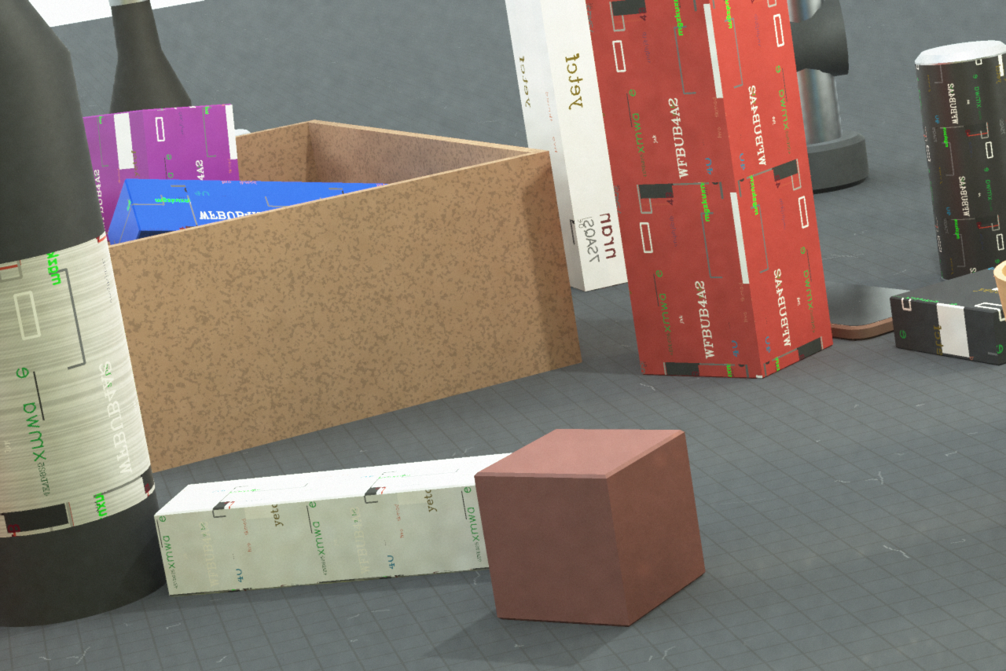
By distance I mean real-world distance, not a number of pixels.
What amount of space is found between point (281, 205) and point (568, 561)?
514 millimetres

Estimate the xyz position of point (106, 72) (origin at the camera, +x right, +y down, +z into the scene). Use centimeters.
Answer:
(-65.1, -43.1, 402.6)

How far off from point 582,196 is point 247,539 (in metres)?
0.57

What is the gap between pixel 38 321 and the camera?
39.92 inches

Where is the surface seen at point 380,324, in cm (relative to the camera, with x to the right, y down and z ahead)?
(-6.6, -0.6, 131.3)

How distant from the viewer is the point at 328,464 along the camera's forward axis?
1.23 metres

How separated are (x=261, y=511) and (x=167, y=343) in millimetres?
257

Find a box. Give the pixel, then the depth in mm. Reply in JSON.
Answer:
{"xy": [324, 527], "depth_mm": 1024}

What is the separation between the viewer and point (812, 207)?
4.234ft

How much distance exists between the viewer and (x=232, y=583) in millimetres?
1039

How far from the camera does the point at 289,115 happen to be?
2901mm

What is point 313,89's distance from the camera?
3.18m

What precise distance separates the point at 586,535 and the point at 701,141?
380 millimetres

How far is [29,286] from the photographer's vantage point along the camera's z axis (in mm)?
1011

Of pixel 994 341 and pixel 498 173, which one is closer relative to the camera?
pixel 994 341

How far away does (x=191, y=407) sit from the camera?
127.5 centimetres

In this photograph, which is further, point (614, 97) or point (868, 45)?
point (868, 45)

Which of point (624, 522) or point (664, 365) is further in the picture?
point (664, 365)
